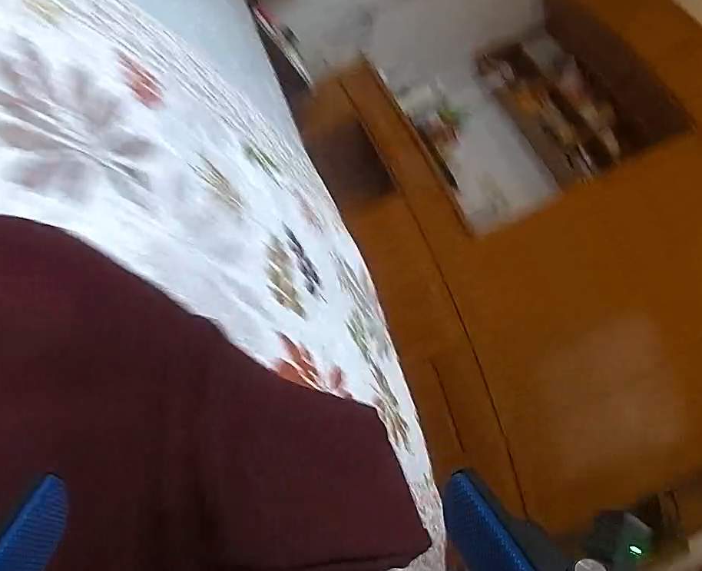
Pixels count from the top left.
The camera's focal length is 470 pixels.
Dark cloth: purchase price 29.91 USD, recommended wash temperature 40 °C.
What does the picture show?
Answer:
A tilted indoor view shows a dark cloth lying on leaf-patterned bedding, with wooden furniture beside it and two blue gripper tips at the bottom edge.
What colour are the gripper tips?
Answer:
The gripper tips are blue.
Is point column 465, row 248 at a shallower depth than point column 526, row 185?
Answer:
Yes
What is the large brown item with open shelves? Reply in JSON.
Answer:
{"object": "wooden furniture unit"}
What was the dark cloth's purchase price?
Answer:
The dark cloth's purchase price was 29.91 USD.
